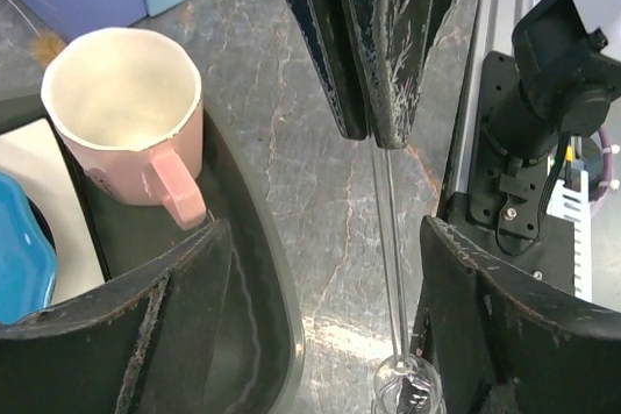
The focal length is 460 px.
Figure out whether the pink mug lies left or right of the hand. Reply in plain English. Hmm, left.
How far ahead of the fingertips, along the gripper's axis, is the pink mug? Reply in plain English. Around 6.0 inches forward.
